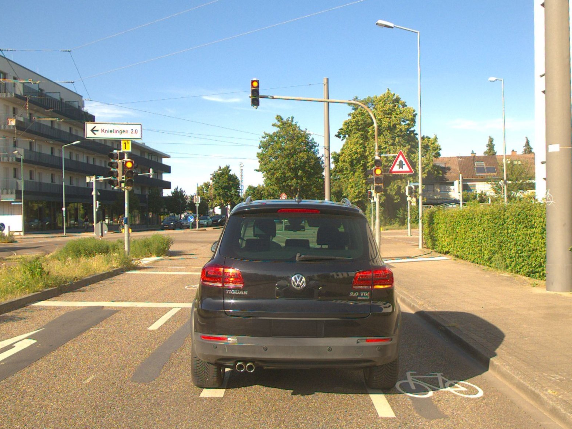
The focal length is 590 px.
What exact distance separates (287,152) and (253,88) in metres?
47.9

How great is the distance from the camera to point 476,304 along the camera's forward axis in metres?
9.42

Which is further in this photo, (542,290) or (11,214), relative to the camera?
(11,214)

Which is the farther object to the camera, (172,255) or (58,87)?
(58,87)

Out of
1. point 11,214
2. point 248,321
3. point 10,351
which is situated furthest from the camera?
point 11,214

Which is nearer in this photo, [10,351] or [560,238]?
[10,351]

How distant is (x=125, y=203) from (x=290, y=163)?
902 inches

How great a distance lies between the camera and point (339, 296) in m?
4.67

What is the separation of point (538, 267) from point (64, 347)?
9.88 metres

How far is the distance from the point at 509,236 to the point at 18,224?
178 ft

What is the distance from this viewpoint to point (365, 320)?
182 inches

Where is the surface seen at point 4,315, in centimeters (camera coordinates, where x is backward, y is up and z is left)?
(-895, -142, 416)

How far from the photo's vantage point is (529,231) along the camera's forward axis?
12.8m

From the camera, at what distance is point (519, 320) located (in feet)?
26.2

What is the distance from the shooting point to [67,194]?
67880 mm

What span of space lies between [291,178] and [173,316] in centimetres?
6078

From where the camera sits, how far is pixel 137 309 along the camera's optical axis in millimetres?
9635

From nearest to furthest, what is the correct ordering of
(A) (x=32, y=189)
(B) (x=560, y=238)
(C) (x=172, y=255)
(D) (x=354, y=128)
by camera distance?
(B) (x=560, y=238) → (C) (x=172, y=255) → (D) (x=354, y=128) → (A) (x=32, y=189)

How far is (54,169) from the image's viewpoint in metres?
65.2

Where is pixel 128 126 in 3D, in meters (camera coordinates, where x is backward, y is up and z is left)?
(-19.46, 2.73, 5.13)

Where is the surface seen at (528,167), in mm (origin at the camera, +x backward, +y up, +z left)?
(-61678, 4720, -25696)

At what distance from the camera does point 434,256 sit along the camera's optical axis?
20.2 metres

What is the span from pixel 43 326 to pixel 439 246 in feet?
51.3
